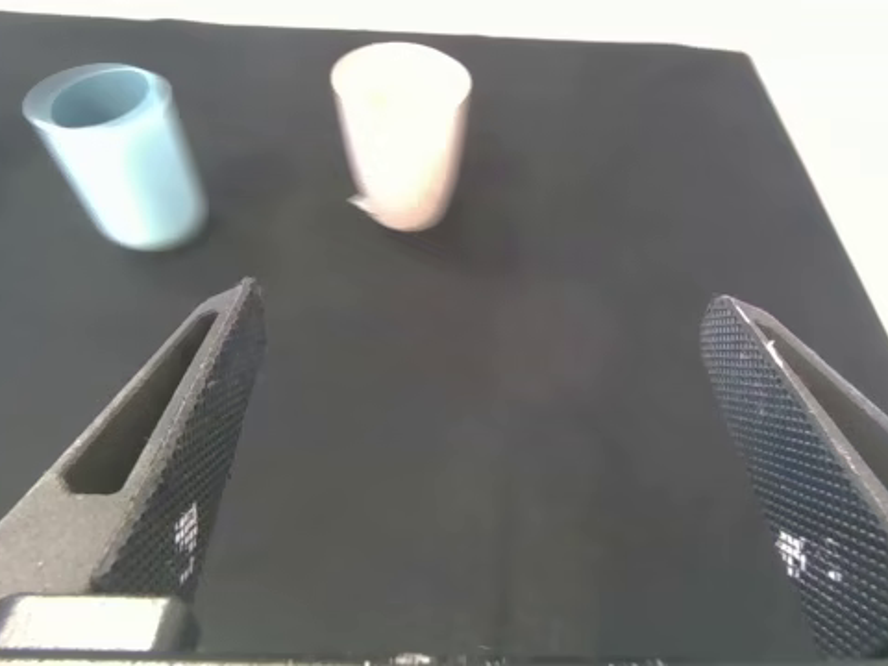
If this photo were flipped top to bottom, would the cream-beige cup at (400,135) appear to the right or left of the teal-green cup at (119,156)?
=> right
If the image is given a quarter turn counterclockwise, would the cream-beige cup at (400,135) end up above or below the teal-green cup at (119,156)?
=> above
